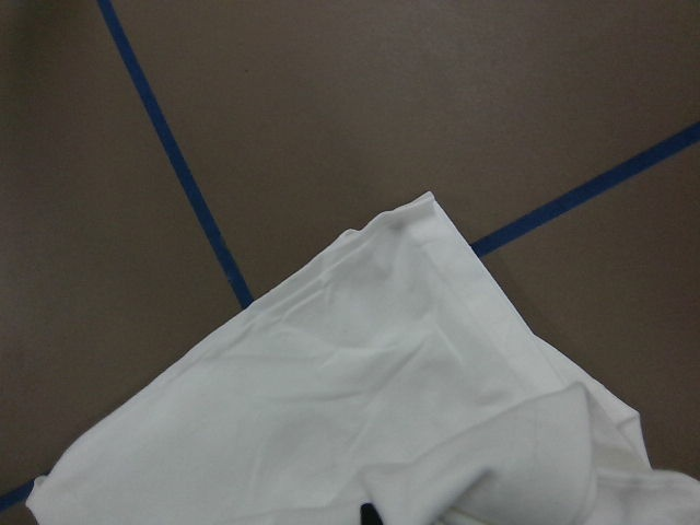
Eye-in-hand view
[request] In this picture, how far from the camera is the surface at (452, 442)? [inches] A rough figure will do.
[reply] 10 in
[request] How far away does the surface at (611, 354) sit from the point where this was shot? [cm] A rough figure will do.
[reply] 28 cm
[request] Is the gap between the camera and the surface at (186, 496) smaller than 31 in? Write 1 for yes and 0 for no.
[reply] 1
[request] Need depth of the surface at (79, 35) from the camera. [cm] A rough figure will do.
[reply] 38 cm
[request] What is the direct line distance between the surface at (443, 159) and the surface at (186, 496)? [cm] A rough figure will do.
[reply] 27 cm
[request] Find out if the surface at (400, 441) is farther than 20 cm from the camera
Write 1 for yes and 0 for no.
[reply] 1
